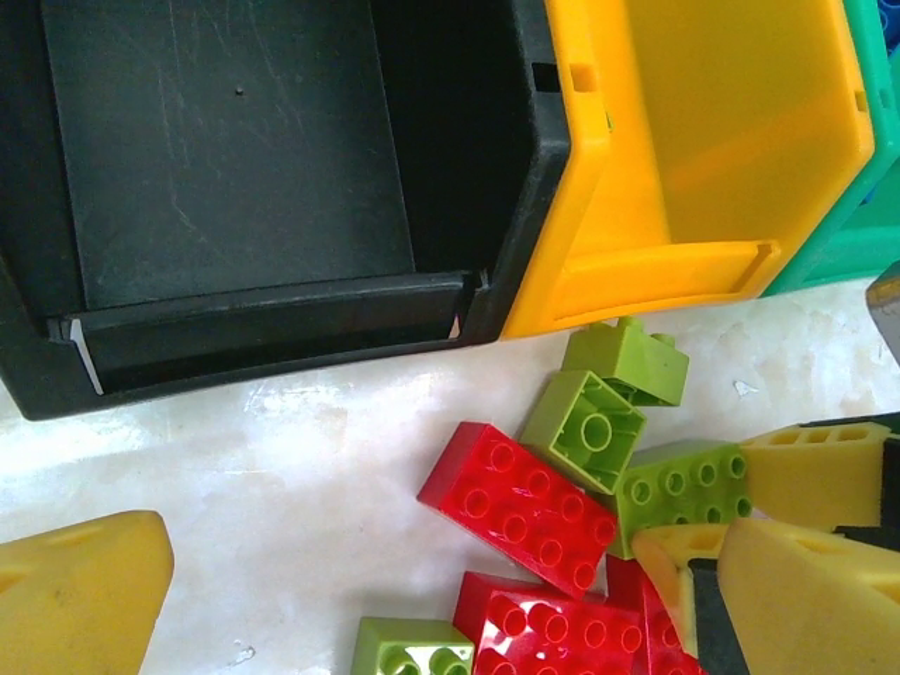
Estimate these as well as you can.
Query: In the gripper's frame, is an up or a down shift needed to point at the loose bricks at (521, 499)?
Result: down
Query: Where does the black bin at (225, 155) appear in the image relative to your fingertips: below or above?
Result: above
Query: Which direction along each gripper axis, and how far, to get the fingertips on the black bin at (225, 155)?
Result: 6.7 cm left, 4.9 cm up, 10.6 cm forward
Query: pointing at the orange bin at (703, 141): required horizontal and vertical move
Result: 10.3 cm right, 4.8 cm up
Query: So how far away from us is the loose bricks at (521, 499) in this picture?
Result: approximately 18.1 cm
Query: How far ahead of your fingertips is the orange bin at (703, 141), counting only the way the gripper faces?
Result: approximately 16.3 cm
